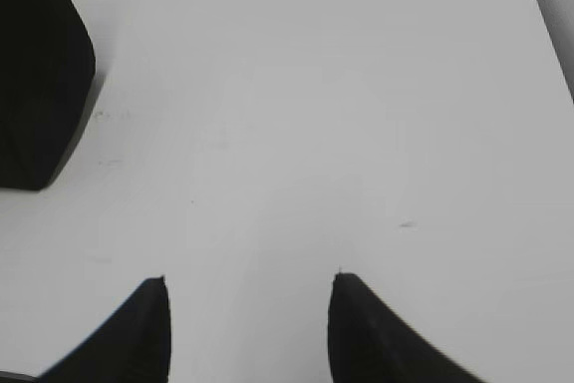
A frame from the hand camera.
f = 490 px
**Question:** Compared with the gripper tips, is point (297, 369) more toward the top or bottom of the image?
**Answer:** bottom

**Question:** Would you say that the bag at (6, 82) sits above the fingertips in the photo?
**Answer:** yes

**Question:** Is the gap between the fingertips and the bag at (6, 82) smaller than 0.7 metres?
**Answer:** yes

